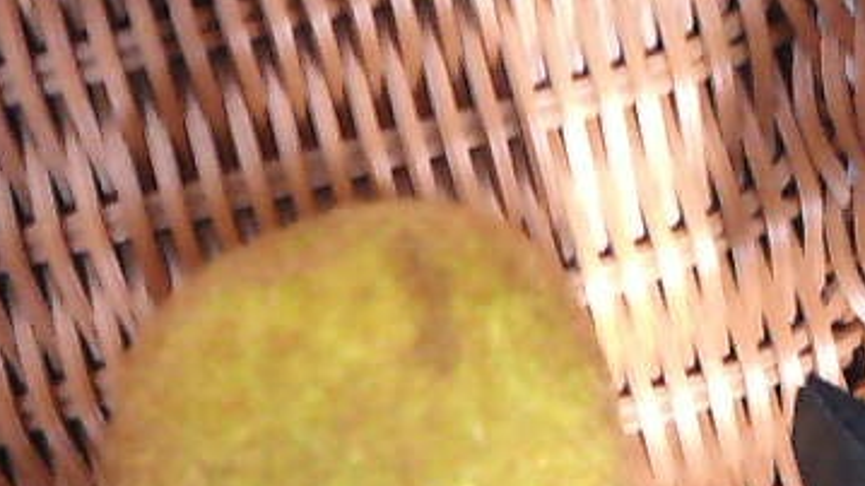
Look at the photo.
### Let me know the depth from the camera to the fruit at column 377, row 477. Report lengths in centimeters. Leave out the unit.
10.4

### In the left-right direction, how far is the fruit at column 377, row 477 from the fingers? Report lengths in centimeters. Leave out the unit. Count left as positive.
0.3

